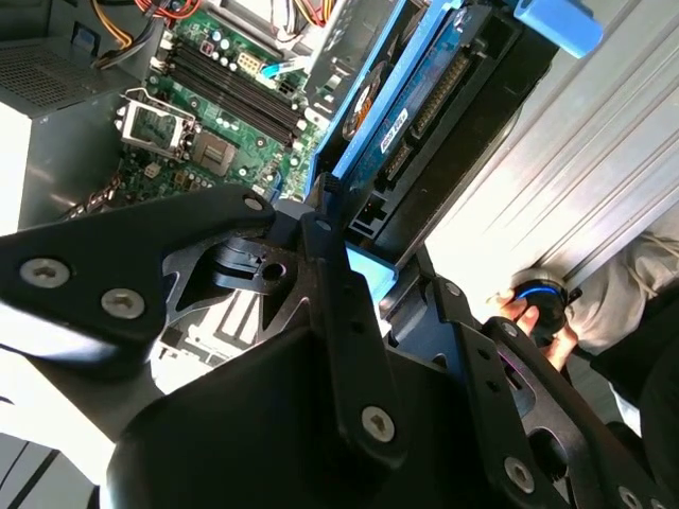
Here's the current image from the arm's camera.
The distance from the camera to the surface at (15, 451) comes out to 118.1 cm.
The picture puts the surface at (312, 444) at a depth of 6.5 cm.
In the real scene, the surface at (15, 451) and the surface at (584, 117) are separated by 155.7 cm, point to point.
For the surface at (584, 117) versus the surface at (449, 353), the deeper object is the surface at (584, 117).
